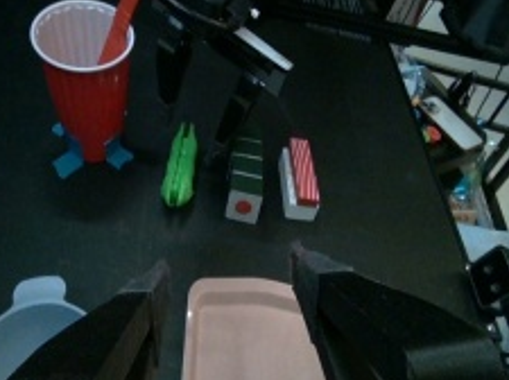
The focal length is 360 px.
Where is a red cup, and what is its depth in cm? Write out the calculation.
Pixel: (89, 98)
Edge pixels: (51, 91), (128, 64)
Span in the image = sqrt((128 - 51)^2 + (91 - 64)^2) = 82 px
Real span ≈ 8.0 cm
Depth = focal length * real span / span in the image = 360 * 8.0 / 82 = 35.1 cm
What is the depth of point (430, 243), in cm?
44.6
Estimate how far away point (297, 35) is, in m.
0.616
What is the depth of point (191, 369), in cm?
32.3
